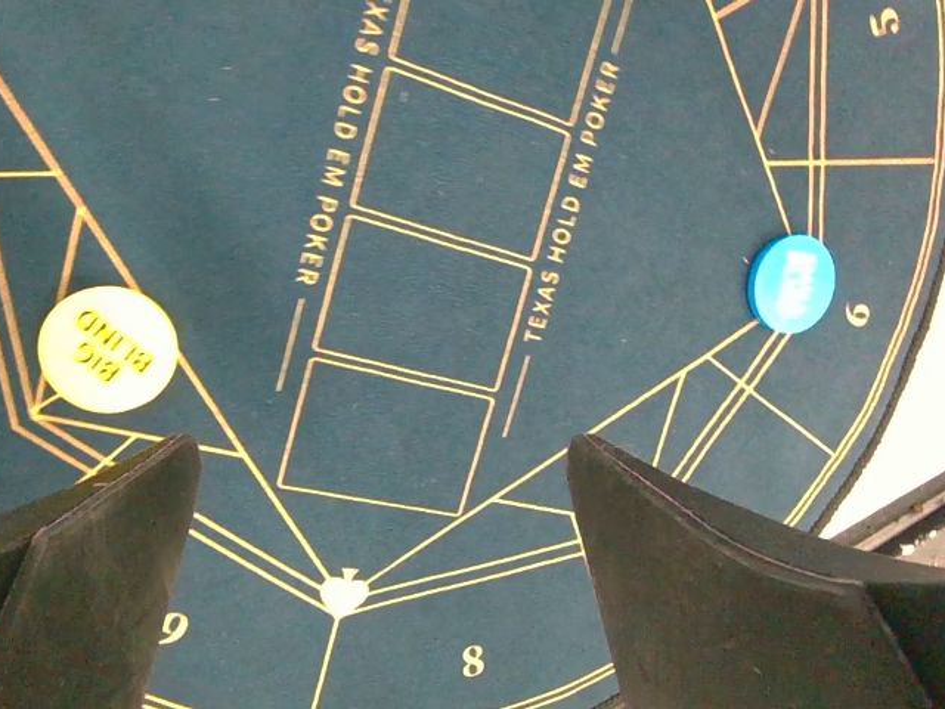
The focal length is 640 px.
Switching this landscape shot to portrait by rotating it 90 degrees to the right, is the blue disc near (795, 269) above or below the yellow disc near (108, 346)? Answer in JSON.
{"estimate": "below"}
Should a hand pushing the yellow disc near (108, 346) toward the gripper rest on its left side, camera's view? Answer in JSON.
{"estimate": "yes"}
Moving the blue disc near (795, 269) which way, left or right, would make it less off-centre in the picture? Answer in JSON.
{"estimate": "left"}
